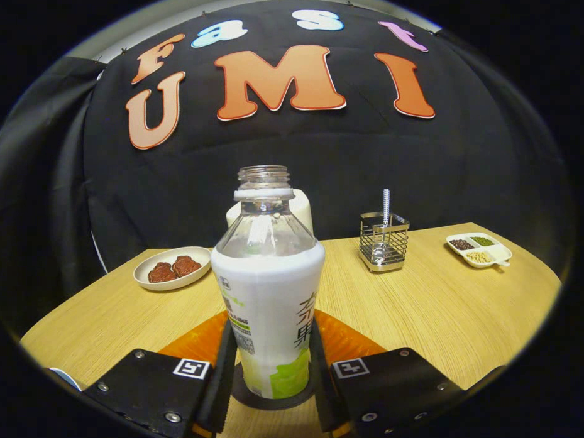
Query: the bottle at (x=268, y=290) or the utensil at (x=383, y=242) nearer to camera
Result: The bottle.
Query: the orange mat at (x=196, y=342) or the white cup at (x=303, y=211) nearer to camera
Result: The orange mat.
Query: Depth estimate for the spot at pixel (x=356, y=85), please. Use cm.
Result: 44.2 cm.
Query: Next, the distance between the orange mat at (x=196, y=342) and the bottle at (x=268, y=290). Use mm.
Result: 61 mm.
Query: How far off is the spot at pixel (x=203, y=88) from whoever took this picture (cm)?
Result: 47.6 cm.
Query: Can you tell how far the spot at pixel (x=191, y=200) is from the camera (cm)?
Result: 58.6 cm.
